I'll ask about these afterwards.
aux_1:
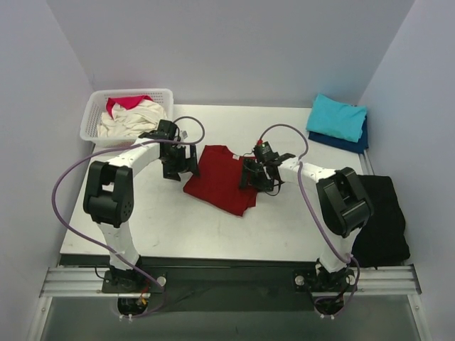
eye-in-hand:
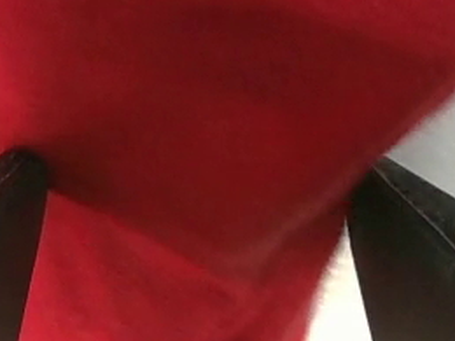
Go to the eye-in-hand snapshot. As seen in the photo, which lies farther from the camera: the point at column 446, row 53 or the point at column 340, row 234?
The point at column 340, row 234.

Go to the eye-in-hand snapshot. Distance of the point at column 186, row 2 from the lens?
11.7cm.

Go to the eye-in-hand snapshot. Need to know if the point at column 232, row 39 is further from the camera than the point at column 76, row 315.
No.

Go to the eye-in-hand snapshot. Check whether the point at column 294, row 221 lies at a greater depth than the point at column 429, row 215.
Yes.

